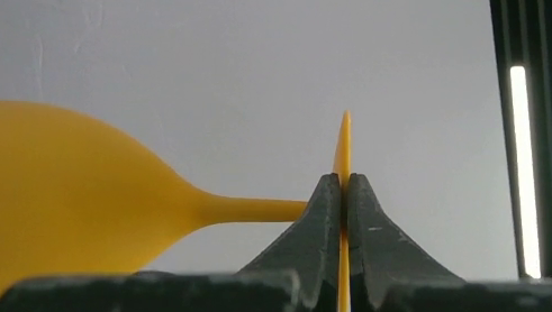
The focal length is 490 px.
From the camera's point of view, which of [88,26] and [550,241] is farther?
[550,241]

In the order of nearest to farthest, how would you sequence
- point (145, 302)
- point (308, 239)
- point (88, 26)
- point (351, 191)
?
point (145, 302)
point (308, 239)
point (351, 191)
point (88, 26)

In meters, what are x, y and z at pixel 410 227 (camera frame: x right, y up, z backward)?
(0.225, -0.119, -0.793)

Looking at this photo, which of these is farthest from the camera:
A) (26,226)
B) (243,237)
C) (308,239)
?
(243,237)

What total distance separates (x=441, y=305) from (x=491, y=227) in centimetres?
87.6

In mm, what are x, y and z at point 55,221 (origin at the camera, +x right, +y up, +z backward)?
(-70, -21, -171)

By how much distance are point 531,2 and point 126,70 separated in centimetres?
216.9

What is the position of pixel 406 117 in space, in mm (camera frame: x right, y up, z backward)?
(213, 63, -767)

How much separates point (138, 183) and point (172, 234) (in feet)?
0.07

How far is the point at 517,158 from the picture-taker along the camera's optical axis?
97.97 inches

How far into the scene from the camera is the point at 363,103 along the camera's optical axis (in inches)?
29.68

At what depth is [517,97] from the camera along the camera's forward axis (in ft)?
7.91

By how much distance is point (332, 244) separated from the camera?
0.09 meters

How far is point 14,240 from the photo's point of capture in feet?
0.55

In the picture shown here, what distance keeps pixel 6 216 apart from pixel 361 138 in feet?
2.08

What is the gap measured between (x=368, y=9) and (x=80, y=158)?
0.64 metres

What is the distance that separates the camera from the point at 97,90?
70.2 centimetres

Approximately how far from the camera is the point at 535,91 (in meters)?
2.27

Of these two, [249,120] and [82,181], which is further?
[249,120]

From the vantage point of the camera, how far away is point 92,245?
17.2 centimetres

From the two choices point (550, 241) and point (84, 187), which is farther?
point (550, 241)

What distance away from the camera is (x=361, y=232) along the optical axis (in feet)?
0.31

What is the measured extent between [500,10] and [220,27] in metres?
2.20
